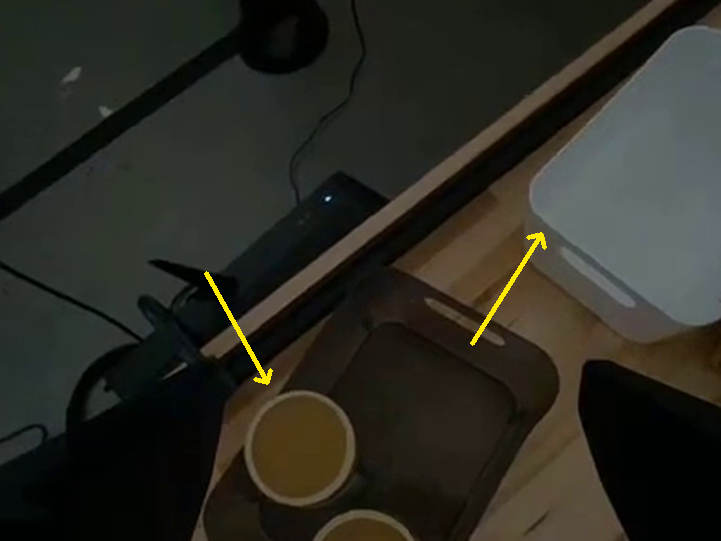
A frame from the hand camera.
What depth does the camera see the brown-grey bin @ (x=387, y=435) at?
About 0.420 meters
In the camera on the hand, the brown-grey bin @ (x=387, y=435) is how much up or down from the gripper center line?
Down 0.185 meters
